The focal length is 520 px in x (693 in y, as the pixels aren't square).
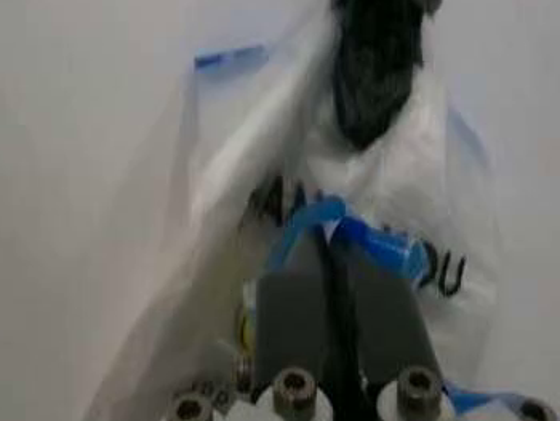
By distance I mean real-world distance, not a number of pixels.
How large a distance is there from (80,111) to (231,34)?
0.124m

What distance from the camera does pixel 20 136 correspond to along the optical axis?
1.265ft

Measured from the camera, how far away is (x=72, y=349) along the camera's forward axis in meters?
0.427

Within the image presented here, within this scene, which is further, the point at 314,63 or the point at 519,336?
the point at 519,336

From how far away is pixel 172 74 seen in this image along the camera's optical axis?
16.16 inches

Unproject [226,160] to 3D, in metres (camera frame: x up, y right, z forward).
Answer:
(0.024, -0.035, 0.341)

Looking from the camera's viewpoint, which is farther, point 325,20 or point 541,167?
point 541,167

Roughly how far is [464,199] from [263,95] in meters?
0.200

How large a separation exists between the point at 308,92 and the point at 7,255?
249mm

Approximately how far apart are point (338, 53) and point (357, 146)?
58 millimetres

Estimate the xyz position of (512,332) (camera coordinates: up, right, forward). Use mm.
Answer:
(-102, 260, 574)

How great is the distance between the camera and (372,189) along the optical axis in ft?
1.425

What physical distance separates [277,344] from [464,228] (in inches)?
15.22

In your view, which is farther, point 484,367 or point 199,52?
point 484,367

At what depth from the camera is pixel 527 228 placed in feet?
1.807

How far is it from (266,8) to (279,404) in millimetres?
367

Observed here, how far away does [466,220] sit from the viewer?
1.482 feet

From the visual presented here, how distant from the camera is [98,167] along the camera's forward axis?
40.6 centimetres

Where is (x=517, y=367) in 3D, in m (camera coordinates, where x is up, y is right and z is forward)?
(-0.135, 0.273, 0.588)

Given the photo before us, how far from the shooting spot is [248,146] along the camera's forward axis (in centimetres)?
34.9

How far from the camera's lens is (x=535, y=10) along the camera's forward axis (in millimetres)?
500
